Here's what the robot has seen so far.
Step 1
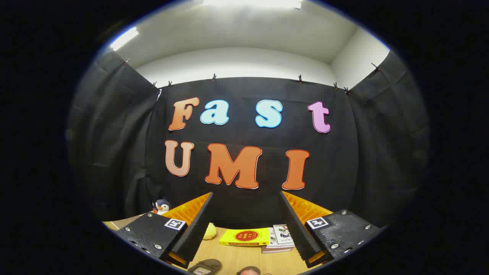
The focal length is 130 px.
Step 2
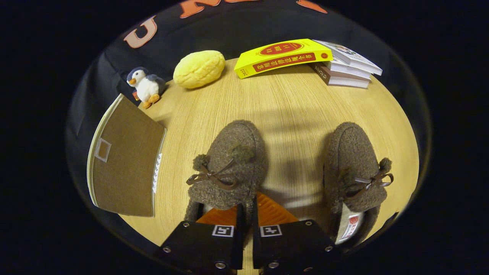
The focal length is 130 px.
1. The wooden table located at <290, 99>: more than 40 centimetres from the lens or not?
No
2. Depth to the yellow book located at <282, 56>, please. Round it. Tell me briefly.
23 centimetres or so.
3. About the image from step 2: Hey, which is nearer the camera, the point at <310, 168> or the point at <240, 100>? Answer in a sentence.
The point at <310, 168> is in front.
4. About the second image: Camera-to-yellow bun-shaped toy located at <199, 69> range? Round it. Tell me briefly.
Depth: 26 centimetres.
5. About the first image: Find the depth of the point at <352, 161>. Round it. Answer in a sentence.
Its depth is about 70 centimetres.
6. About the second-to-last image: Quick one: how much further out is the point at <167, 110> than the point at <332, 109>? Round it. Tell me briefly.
Approximately 19 centimetres.
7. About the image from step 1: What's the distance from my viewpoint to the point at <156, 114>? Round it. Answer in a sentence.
The depth is 101 centimetres.
